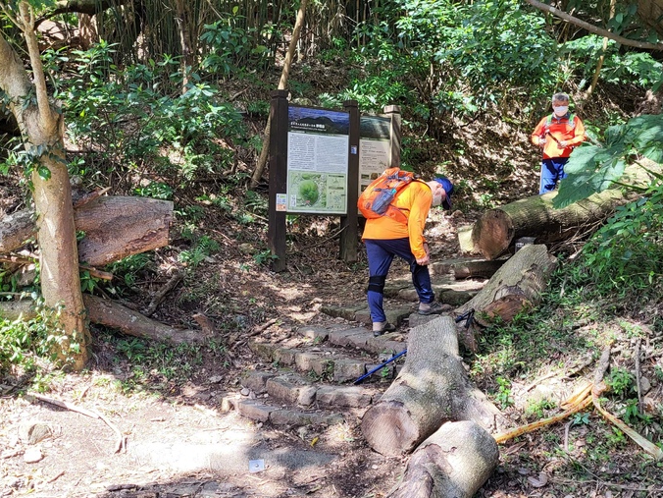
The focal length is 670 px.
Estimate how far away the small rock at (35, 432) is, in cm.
526.6
